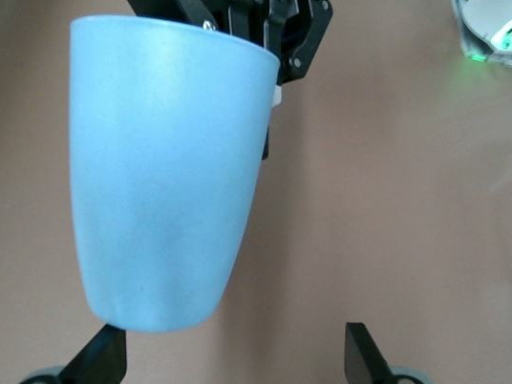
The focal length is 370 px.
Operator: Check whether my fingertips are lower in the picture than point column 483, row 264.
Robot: yes
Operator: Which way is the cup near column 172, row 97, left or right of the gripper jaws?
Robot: left
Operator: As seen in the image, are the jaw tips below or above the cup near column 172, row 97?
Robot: below
